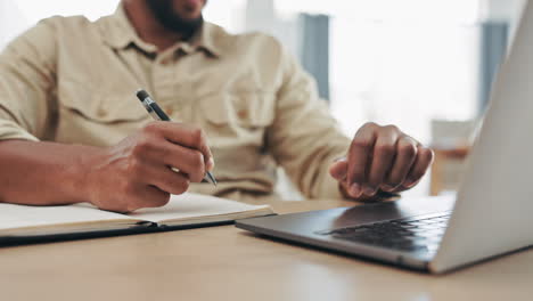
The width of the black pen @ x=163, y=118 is 1.1 centimeters.
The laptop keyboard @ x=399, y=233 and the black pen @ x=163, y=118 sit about 32.8 centimeters from each other.
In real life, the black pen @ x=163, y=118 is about 14.0 centimeters long.
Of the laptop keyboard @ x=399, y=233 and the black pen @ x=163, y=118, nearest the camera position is the laptop keyboard.
